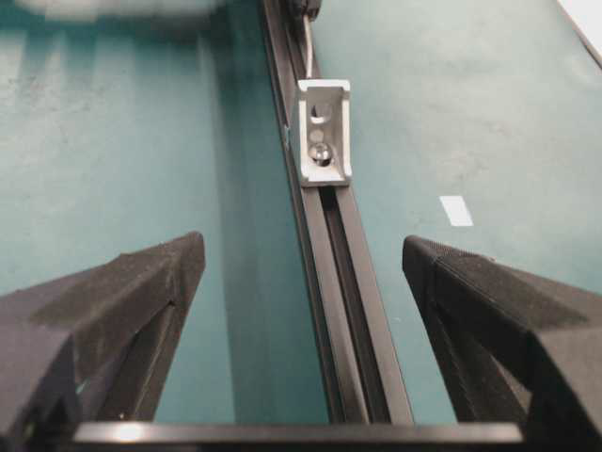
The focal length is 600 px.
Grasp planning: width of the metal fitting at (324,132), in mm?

roughly 18mm

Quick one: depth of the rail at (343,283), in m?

roughly 0.191m

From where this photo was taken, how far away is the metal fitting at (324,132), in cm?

roughly 22.5cm

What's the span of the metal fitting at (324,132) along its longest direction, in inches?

roughly 1.5in

